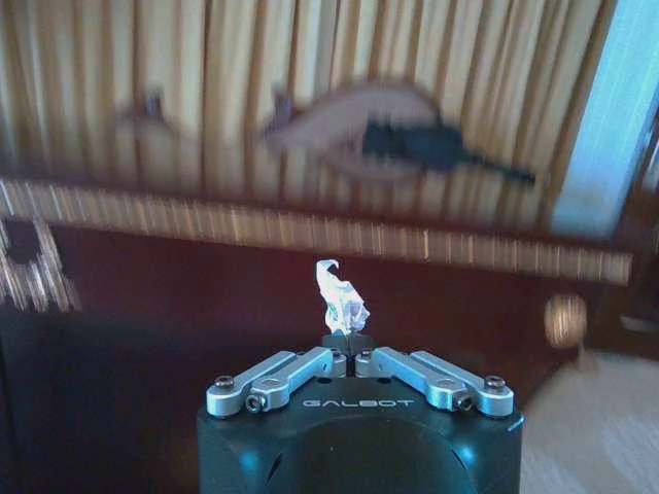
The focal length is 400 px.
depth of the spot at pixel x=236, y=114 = 203 centimetres
